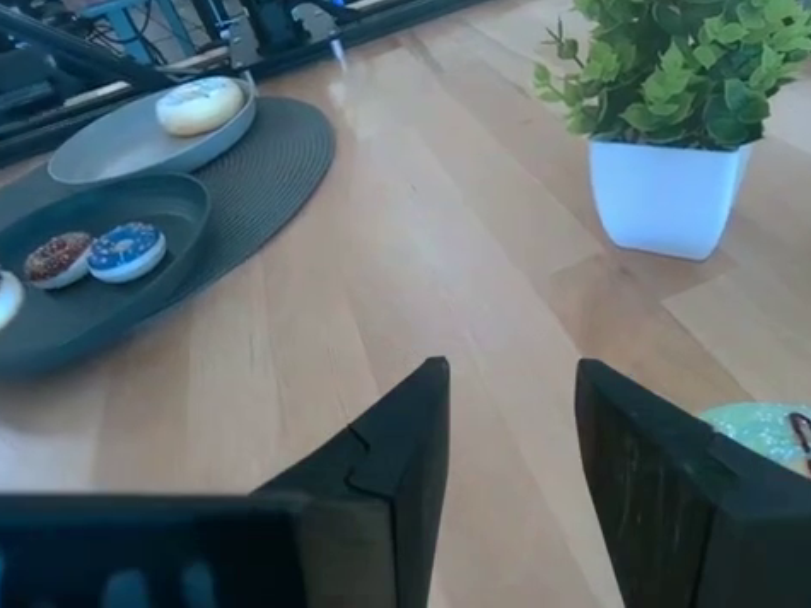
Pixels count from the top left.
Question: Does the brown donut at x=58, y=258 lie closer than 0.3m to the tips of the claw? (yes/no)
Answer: no

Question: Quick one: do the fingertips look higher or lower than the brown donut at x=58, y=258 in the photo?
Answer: lower

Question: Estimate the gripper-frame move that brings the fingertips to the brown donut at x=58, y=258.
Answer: 0.277m left, 0.046m down, 0.250m forward

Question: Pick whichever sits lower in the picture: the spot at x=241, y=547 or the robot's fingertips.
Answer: the spot at x=241, y=547

